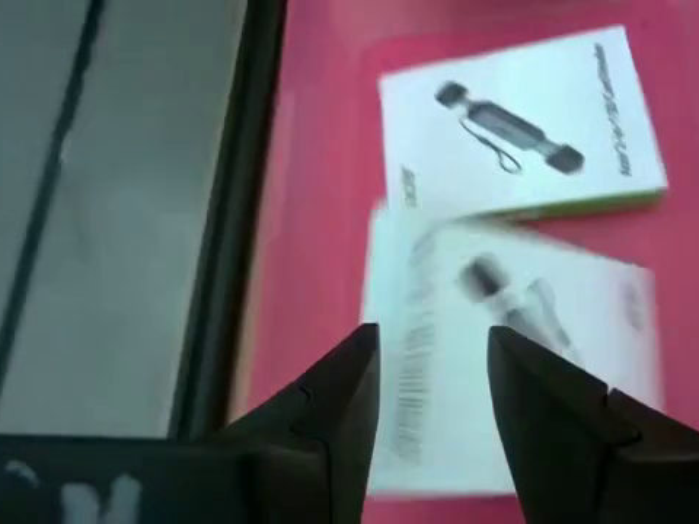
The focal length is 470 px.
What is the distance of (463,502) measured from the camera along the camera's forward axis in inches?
7.16

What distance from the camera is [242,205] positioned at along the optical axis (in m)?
0.239

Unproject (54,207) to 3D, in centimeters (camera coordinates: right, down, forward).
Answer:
(-89.2, -16.6, 148.4)

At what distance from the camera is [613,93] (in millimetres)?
200

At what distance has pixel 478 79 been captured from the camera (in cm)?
22.4

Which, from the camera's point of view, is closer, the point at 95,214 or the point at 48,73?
the point at 95,214

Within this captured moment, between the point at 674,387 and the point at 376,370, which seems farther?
the point at 674,387

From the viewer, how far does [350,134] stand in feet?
0.803

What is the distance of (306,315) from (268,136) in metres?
0.097

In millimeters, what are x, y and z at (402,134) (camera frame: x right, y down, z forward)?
(26, -62, 230)

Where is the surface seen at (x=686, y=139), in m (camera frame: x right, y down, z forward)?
(0.152, -0.056, 0.202)

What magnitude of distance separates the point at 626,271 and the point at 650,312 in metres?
0.022

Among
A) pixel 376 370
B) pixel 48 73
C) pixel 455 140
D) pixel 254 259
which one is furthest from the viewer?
pixel 48 73

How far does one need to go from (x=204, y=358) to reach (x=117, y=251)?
1.278m

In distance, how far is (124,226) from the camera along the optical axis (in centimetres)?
137.6

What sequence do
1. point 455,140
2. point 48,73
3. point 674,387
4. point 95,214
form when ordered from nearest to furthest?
1. point 674,387
2. point 455,140
3. point 95,214
4. point 48,73

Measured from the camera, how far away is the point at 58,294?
1.378m

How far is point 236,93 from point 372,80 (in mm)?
74

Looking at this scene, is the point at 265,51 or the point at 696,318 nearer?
the point at 696,318

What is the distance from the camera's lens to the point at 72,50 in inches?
66.01

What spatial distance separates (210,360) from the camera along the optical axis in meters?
0.224

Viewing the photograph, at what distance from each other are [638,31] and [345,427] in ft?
0.831

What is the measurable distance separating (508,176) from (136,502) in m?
0.197
